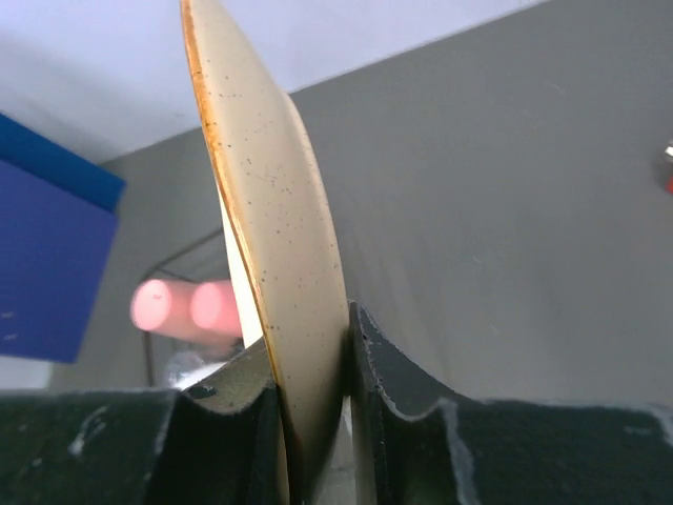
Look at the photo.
The camera is separated from the spot at pixel x=541, y=160 by 20 inches.
The range from the camera to the spot at pixel x=625, y=349 is 16 inches.
The spot at pixel x=535, y=269 and the spot at pixel x=291, y=385 are 18 inches apart.
The camera sees the spot at pixel x=191, y=229 at a depth of 28 inches.
